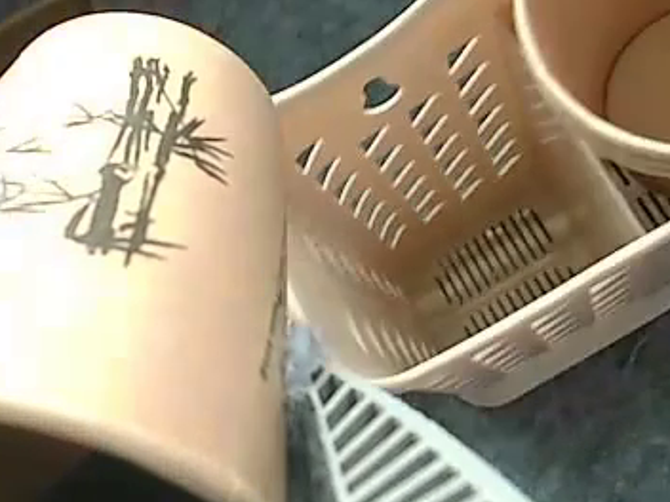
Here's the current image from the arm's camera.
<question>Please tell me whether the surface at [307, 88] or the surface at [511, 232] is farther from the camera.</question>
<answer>the surface at [511, 232]</answer>
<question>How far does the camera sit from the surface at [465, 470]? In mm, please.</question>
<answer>102 mm</answer>
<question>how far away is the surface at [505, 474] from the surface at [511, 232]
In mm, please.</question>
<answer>89 mm</answer>
